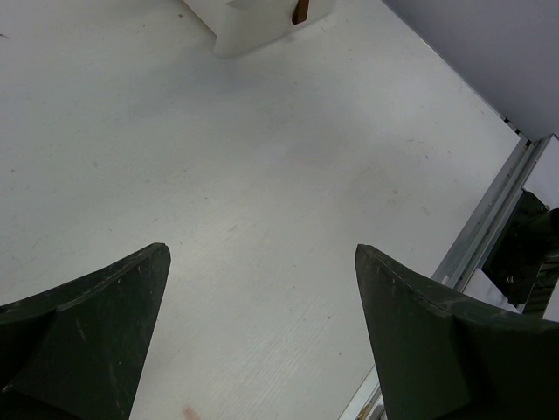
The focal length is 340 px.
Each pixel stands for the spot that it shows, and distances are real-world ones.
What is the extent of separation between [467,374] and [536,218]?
0.534m

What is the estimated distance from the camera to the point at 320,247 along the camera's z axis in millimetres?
397

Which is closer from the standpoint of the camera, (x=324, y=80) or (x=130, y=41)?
(x=130, y=41)

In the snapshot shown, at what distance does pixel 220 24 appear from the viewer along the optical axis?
42.4cm

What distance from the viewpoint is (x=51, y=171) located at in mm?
329

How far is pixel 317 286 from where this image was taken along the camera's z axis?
377 millimetres

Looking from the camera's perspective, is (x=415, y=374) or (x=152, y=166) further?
(x=152, y=166)

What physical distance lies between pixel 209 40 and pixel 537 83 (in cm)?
59.2

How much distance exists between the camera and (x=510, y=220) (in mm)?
510

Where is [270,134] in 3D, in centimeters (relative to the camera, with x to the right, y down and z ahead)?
(-0.3, -10.0, 43.5)

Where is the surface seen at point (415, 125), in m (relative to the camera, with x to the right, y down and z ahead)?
(0.224, -0.138, 0.537)

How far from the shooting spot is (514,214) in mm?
517

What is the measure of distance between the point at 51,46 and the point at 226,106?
20.4 centimetres

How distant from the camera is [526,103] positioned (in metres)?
0.646

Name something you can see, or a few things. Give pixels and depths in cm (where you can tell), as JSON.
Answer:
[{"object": "metal rail", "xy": [489, 219], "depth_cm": 50.9}, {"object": "brown handle", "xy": [300, 10]}]

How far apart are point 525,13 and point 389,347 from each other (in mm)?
722

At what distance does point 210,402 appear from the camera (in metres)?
0.300

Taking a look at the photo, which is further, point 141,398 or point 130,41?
point 130,41
